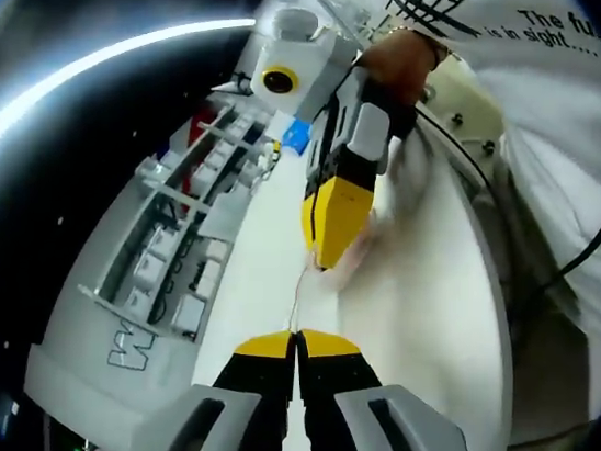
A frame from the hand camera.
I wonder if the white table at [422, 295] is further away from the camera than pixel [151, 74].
no

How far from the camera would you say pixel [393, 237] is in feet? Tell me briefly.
0.6 feet from the camera.

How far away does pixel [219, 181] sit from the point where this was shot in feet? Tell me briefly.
Depth: 13.2 feet.

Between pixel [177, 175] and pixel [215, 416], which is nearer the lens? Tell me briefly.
That would be pixel [215, 416].

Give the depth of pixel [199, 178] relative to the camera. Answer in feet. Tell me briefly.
I'd say 10.8 feet.

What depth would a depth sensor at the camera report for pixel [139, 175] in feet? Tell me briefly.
9.6 feet or so.

